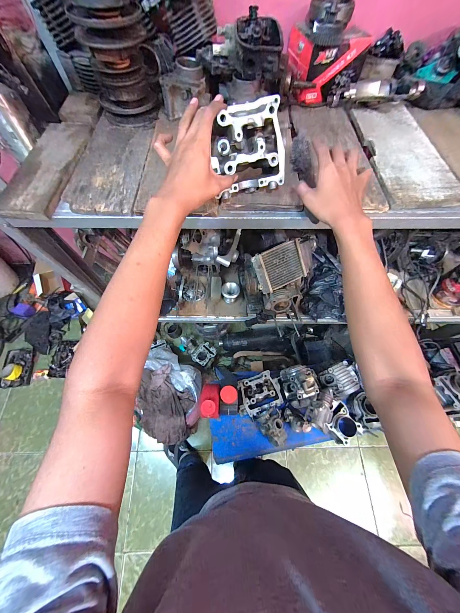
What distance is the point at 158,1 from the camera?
51.4 centimetres

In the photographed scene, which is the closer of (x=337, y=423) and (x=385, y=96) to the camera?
(x=385, y=96)

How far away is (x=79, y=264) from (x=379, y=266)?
760 mm

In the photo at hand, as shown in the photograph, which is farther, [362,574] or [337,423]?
[337,423]

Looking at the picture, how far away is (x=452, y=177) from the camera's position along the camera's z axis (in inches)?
18.86

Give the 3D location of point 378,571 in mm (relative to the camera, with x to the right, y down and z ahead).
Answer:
(128, 228, 195)

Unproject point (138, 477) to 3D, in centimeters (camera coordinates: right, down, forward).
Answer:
(-46.5, 86.9, 115.4)

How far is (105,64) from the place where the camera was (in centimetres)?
49.0

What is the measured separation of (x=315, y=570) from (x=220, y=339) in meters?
1.20

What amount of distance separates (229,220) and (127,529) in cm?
143.8

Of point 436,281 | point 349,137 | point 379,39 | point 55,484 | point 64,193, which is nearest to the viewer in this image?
point 55,484

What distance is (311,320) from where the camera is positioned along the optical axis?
3.083 ft

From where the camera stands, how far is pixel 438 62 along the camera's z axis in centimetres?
58.6

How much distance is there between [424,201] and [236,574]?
25.73 inches

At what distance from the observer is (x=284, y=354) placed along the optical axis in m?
1.28

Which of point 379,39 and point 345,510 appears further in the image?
point 345,510

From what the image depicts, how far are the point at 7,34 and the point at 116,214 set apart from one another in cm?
60.7

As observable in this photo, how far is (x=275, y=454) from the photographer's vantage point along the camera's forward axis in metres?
1.20

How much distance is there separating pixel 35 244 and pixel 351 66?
36.32 inches

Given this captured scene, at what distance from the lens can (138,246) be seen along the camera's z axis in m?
0.29

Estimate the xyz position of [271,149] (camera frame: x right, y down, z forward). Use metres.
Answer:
(0.073, -0.274, 0.396)

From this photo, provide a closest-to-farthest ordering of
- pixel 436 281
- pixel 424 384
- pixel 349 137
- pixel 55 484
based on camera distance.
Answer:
pixel 55 484
pixel 424 384
pixel 349 137
pixel 436 281

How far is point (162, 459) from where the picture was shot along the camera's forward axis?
1.21 meters
